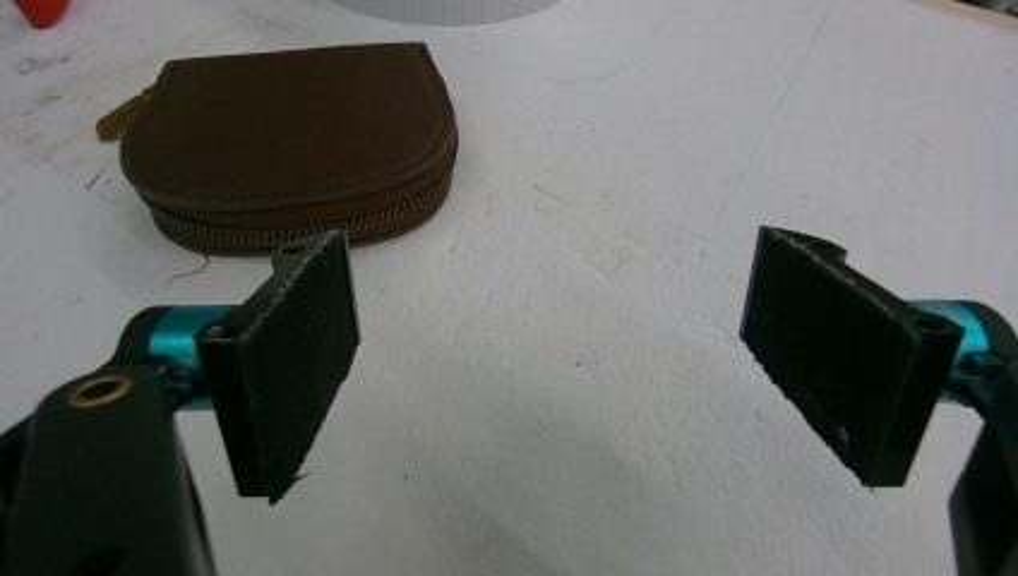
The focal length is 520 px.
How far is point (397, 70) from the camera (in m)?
0.189
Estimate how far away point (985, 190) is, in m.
0.207
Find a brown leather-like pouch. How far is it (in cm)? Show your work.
Location: (286, 145)
Edge pixels: (123, 163), (456, 136)
Size in the image = √((456 − 123)² + (163 − 136)²) = 334 px
Actual size ≈ 10.1 cm
Depth = focal length × actual size / size in the image = 520 × 10.1 / 334 = 15.7 cm
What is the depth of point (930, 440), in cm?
14.3
